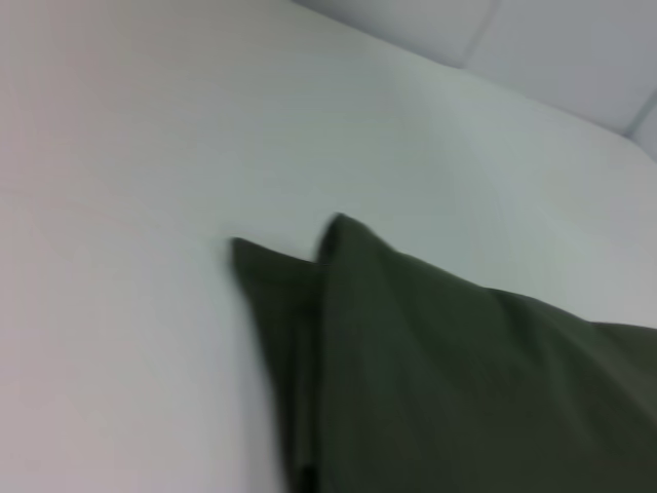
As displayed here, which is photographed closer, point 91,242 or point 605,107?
point 91,242

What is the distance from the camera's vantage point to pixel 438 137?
2.131ft

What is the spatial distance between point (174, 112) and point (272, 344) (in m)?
0.219

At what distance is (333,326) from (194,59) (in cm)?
32.0

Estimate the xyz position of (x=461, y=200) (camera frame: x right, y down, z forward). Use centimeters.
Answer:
(12.0, -4.3, 53.9)

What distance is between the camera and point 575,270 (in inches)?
20.80

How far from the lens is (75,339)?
252 millimetres

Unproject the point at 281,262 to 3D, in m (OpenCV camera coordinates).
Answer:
(-0.022, 0.006, 0.337)

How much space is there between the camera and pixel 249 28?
0.660 metres

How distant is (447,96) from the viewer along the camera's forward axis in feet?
2.605

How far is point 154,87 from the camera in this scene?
1.499ft

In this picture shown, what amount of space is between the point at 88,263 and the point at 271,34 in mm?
457

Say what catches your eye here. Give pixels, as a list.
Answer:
- shirt (461, 380)

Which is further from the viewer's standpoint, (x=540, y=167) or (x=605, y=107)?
(x=605, y=107)

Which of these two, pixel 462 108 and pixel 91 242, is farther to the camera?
pixel 462 108

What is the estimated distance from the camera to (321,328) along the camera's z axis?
306mm

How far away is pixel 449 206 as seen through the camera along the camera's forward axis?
0.518 m

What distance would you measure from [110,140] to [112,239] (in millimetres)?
95
